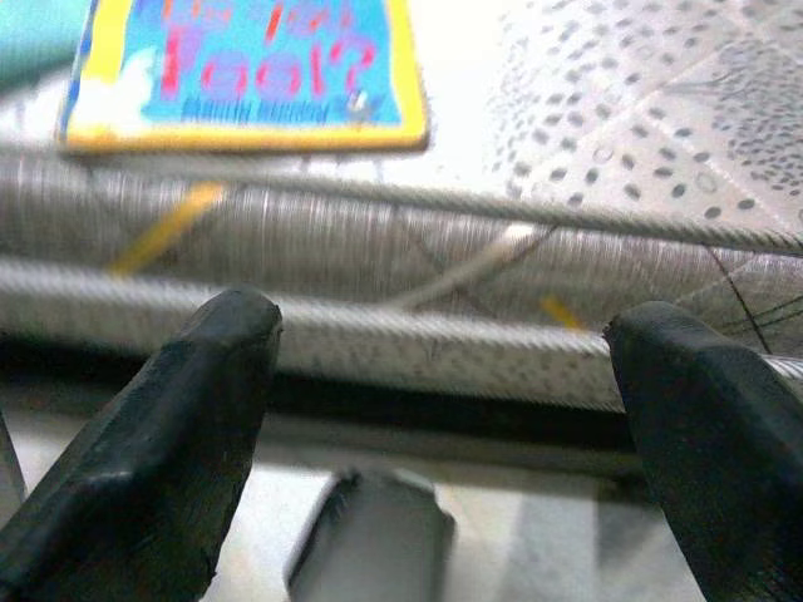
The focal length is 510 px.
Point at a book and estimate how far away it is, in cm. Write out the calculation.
Position in the image: (239, 74)
Endpoints: (73, 75), (419, 75)
Size in pixels = 419 - 73 = 346 px
Actual size: about 17.4 cm
Depth = focal length * actual size / size in pixels = 510 * 17.4 / 346 = 25.6 cm
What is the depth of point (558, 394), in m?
0.36
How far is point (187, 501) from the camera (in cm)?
6.3
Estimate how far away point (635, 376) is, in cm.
9.0
